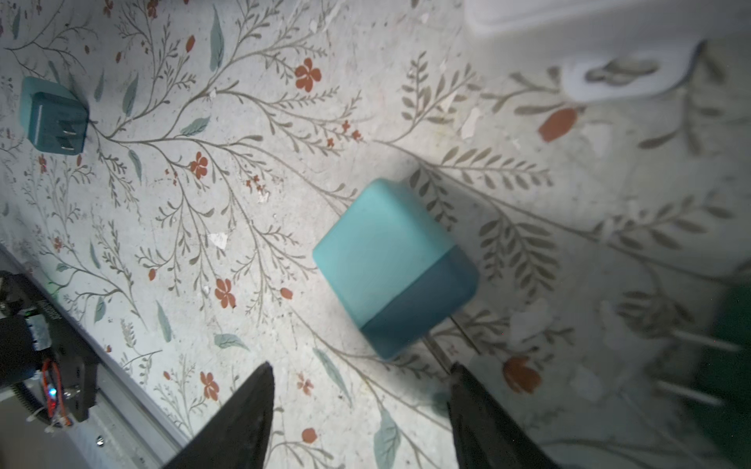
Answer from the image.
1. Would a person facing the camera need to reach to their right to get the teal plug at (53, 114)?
yes
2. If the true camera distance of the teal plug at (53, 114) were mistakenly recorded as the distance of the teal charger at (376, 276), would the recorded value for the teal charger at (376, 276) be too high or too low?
too high
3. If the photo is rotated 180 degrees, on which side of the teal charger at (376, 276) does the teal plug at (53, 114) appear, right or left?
right
